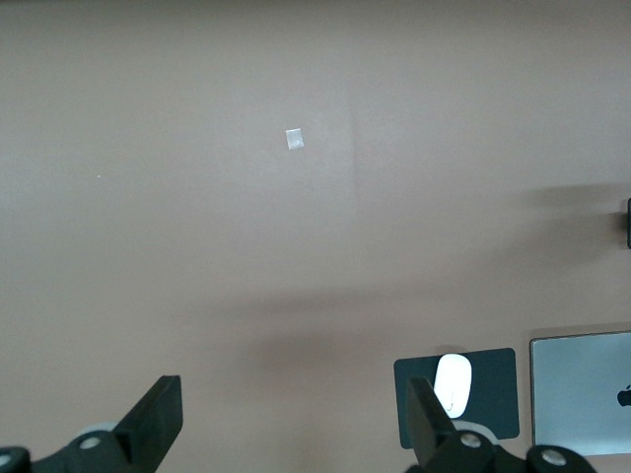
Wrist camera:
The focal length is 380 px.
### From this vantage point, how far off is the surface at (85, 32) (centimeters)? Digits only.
59.1

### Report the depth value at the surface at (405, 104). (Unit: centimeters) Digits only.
60.3

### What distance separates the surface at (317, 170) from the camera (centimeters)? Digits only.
61.6

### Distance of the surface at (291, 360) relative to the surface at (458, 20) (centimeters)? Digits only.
60.9

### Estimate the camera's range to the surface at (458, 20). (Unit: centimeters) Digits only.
58.8

